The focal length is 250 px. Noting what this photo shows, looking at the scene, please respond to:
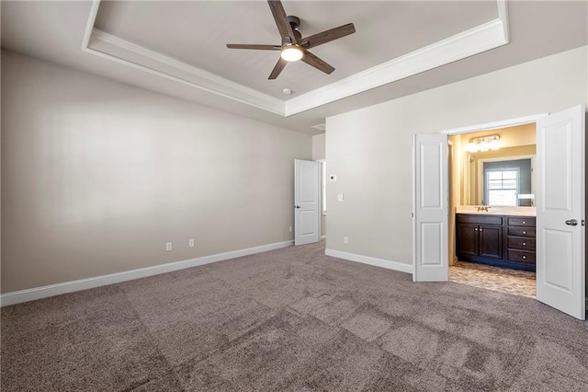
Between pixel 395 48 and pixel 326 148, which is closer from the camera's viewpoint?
pixel 395 48

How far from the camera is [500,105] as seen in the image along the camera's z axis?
3.30 m

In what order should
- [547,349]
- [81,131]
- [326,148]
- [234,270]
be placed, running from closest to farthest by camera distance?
[547,349] → [81,131] → [234,270] → [326,148]

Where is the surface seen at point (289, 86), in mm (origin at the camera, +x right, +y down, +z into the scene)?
(-70, -1847, 4254)

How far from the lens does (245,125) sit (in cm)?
525

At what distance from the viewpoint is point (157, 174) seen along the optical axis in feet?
13.3

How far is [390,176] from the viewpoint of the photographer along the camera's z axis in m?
4.32

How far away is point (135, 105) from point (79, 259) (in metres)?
2.29

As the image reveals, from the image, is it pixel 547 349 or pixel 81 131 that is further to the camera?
pixel 81 131

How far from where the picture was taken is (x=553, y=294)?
2.76 meters

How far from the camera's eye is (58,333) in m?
2.31

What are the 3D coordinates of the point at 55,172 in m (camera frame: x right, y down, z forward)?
(-3.00, -0.29, 3.18)

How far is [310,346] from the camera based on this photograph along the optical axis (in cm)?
208

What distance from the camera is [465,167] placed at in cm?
502

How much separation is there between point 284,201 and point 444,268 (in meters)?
3.52

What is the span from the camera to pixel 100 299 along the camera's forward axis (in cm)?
304

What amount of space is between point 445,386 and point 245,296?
214 cm

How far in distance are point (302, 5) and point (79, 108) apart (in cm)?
312

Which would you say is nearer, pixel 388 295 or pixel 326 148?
pixel 388 295

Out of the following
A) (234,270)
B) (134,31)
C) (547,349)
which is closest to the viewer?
(547,349)

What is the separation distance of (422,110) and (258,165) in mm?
3249

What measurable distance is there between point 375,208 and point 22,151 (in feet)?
16.2

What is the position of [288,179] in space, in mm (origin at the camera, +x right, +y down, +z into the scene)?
(-145, -390, 6133)
